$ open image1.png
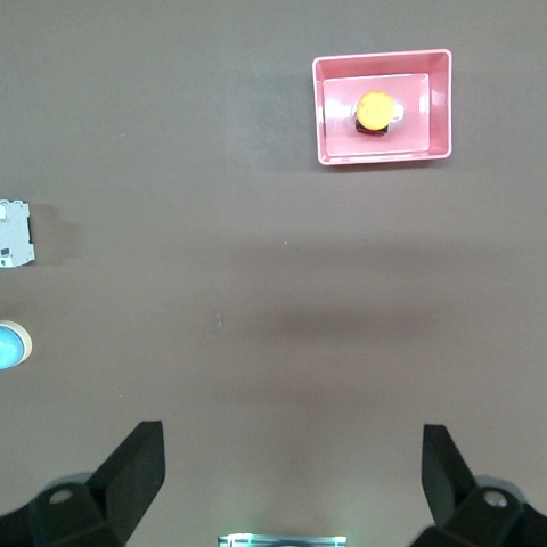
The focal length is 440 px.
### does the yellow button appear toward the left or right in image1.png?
right

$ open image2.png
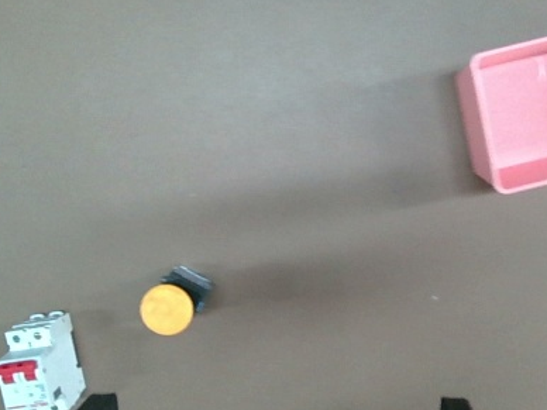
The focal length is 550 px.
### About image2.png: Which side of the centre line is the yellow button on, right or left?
left

